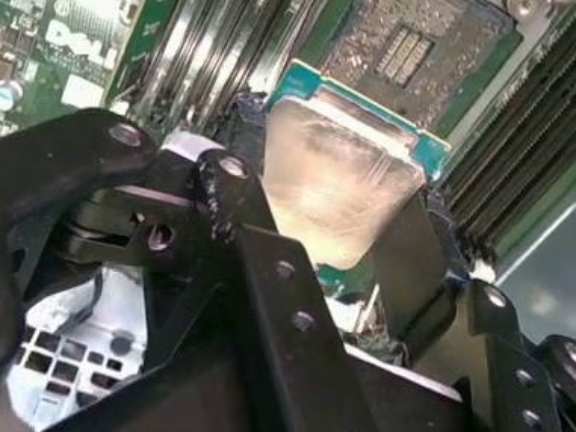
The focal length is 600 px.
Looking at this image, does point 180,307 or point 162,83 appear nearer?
point 180,307

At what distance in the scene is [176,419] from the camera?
6.5cm

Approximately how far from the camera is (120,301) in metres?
0.299

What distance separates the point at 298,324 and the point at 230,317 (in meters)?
0.011

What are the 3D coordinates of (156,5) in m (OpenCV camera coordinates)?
(-0.039, -0.063, 0.177)

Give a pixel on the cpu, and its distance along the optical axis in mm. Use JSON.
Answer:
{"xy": [340, 172], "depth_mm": 145}

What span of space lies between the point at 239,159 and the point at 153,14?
8.5 cm

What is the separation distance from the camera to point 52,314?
0.299 m

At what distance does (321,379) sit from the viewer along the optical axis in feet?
0.233

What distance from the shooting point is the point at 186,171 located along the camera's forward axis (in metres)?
0.114

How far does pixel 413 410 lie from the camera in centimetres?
8.5

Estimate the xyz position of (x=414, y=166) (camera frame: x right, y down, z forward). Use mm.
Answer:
(31, -12, 145)

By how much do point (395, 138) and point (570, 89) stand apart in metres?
0.104

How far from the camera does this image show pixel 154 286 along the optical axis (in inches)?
4.20

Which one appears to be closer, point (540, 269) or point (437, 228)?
point (437, 228)

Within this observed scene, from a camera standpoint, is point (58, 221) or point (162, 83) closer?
point (58, 221)

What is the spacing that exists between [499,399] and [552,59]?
0.508ft

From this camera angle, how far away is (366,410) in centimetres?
7.1
